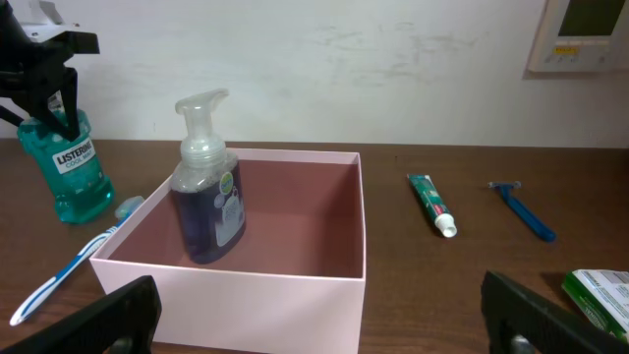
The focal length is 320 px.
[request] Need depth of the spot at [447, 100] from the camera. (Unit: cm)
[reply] The depth is 57.7cm.
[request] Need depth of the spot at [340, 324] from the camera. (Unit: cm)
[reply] The depth is 22.6cm.
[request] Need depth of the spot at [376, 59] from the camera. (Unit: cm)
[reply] The depth is 54.9cm.
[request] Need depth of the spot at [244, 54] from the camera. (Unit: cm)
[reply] The depth is 55.9cm.
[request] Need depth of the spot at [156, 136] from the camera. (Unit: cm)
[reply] The depth is 64.8cm.
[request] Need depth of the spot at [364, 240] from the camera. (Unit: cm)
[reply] The depth is 23.8cm.
